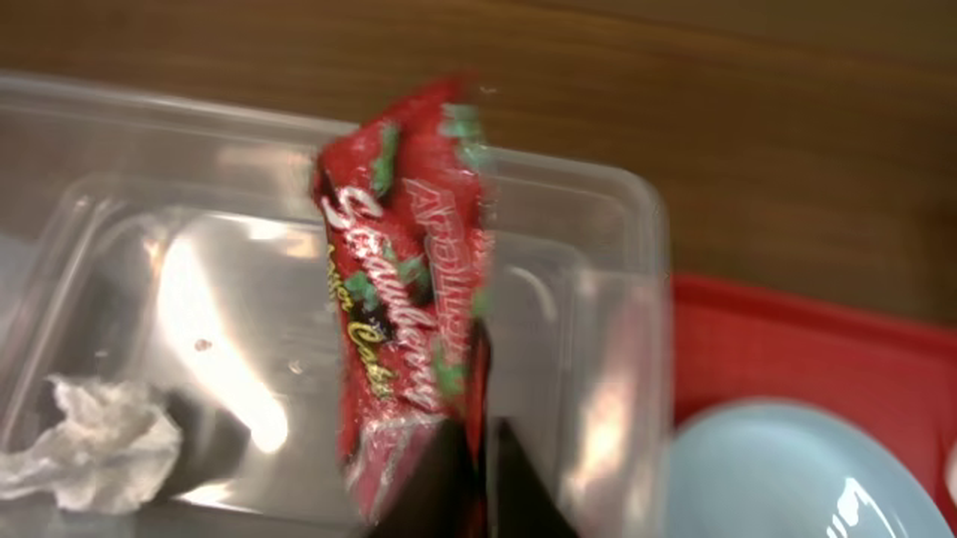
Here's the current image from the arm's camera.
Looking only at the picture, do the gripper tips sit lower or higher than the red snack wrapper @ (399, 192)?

lower

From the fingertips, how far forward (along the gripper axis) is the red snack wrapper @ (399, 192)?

around 0.7 in

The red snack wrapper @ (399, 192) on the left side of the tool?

yes

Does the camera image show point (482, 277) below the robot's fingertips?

no

